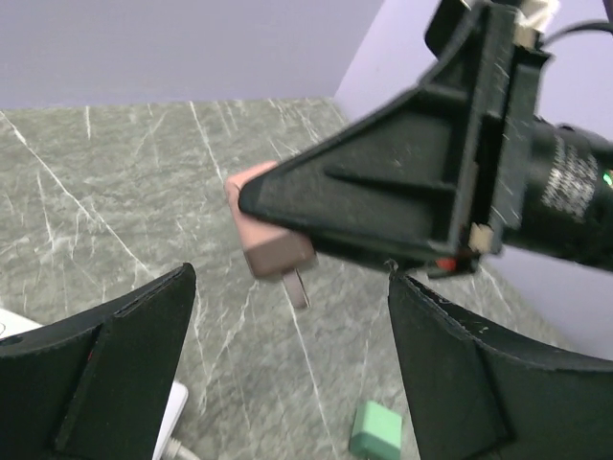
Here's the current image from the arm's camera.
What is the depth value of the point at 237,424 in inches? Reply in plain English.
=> The picture puts the point at 237,424 at a depth of 12.4 inches.
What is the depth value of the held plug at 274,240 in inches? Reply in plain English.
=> The picture puts the held plug at 274,240 at a depth of 5.6 inches.
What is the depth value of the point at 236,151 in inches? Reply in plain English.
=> The picture puts the point at 236,151 at a depth of 21.6 inches.
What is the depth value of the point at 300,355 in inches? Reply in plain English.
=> The picture puts the point at 300,355 at a depth of 15.1 inches.
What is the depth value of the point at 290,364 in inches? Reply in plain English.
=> The picture puts the point at 290,364 at a depth of 14.6 inches.
